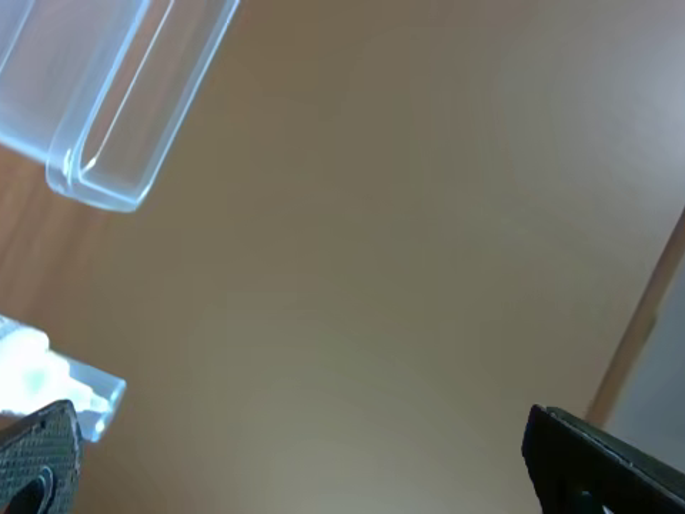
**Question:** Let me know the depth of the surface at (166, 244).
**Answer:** 58.0cm

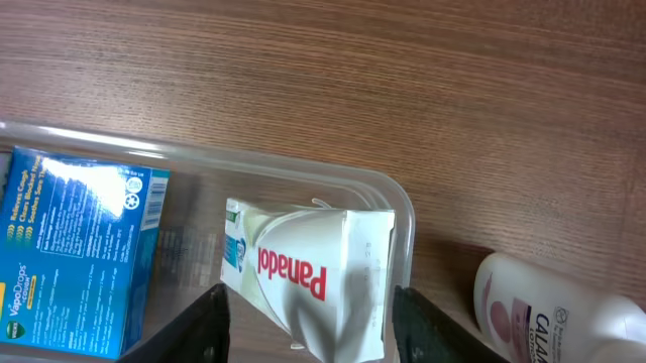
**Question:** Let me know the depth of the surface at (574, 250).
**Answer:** 21.7cm

